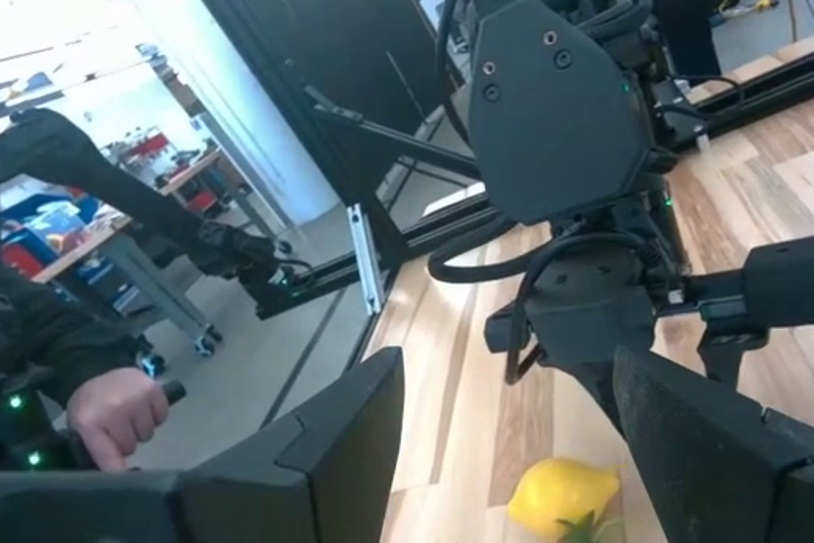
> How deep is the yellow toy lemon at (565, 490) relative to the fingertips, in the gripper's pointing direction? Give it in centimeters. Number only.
12.3
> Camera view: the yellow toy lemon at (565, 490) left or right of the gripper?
right
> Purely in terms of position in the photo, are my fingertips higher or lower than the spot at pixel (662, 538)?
higher
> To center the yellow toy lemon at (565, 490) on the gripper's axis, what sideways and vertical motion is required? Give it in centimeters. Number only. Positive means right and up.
[4.6, -15.0]
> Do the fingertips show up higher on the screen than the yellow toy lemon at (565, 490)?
yes
